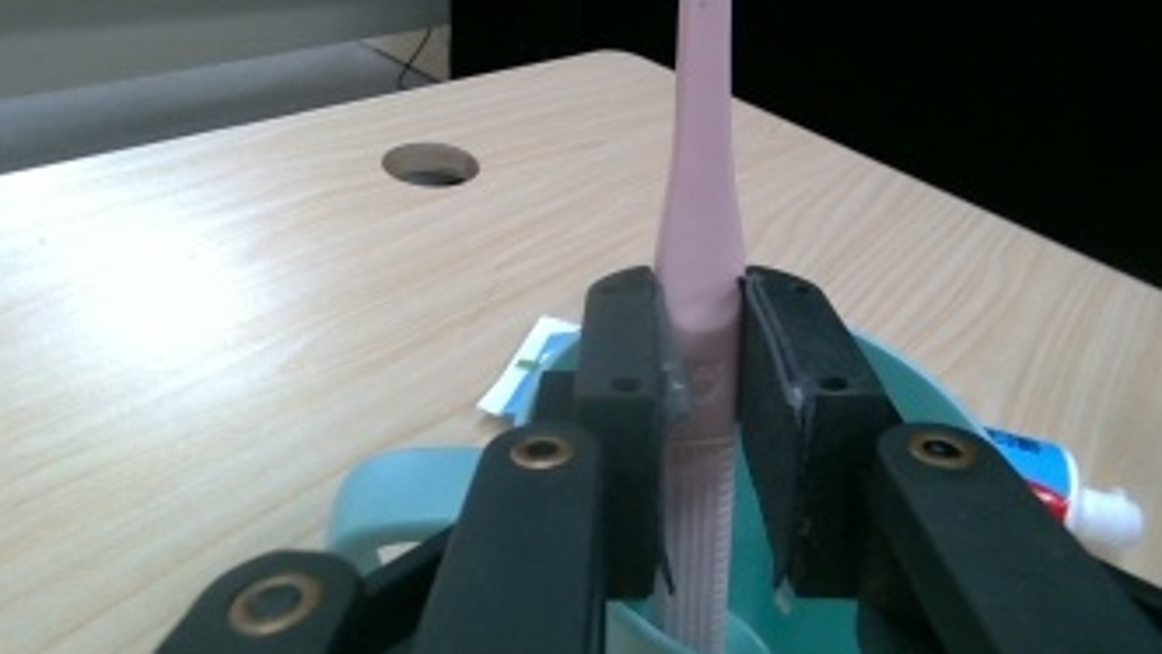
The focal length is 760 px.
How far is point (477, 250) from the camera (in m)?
0.337
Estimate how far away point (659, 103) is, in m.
0.523
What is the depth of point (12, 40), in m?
1.108
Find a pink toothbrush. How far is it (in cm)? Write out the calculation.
Position in the image: (701, 243)
Edge pixels: (656, 260), (743, 260)
Size in the image = 743 − 656 = 87 px
True size ≈ 1.0 cm
Depth = focal length × true size ÷ size in the image = 760 × 1.0 ÷ 87 = 8.7 cm
